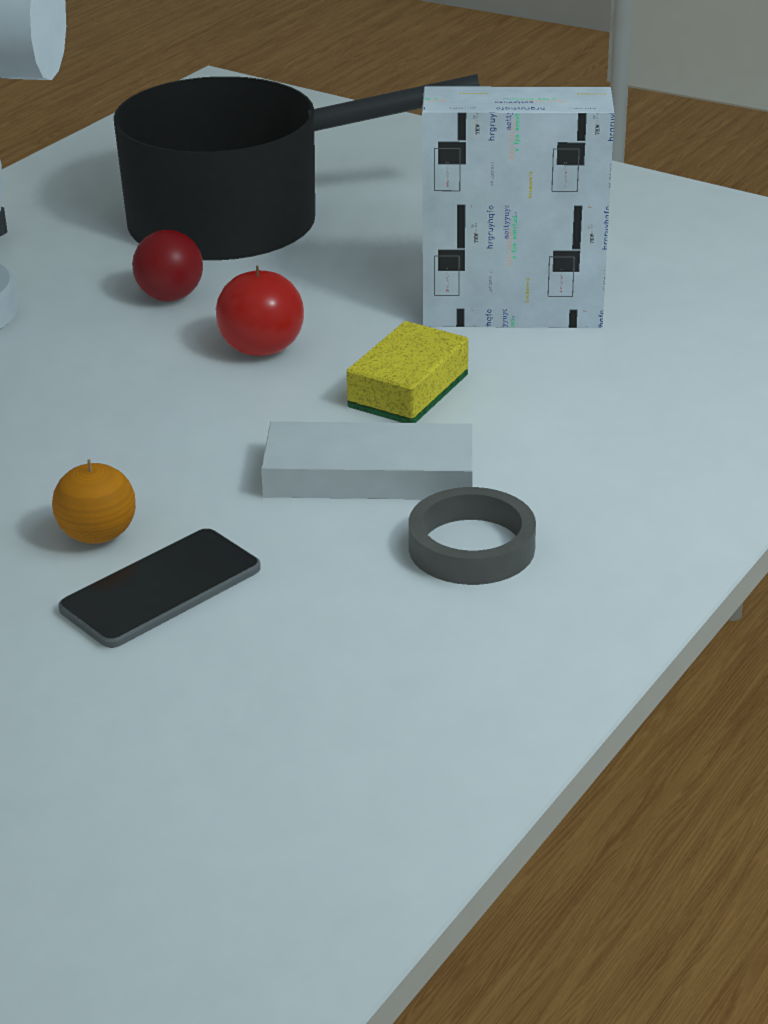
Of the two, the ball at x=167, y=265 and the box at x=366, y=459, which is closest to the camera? The box, by the look of it.
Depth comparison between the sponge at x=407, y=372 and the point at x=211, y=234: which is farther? The point at x=211, y=234 is farther.
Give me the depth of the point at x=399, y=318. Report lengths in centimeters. Maybe 176 cm.
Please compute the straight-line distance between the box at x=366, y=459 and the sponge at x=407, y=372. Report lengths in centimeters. Just about 13 cm.
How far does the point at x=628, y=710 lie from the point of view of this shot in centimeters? Somewhere near 129 cm.
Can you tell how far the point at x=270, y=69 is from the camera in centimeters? I'd estimate 472 cm.
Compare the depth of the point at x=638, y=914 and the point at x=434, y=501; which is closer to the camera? I'd say the point at x=434, y=501.
